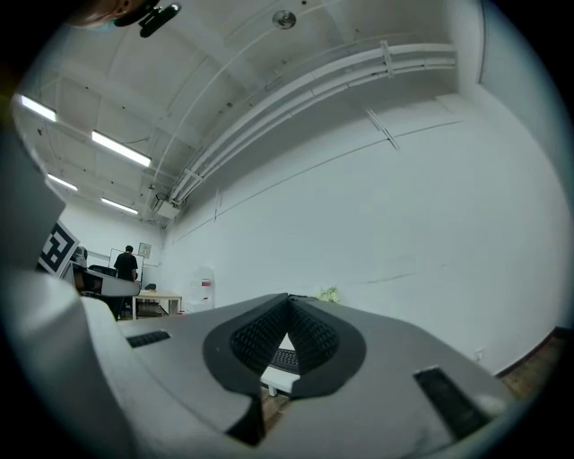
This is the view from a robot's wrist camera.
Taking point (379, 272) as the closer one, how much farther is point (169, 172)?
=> 2.13 m
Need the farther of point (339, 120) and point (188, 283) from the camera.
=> point (188, 283)
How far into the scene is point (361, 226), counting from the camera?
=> 0.91 m
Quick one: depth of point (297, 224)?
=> 1.21 m
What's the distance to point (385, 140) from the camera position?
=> 0.94 m
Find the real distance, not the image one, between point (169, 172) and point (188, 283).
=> 3.00 m
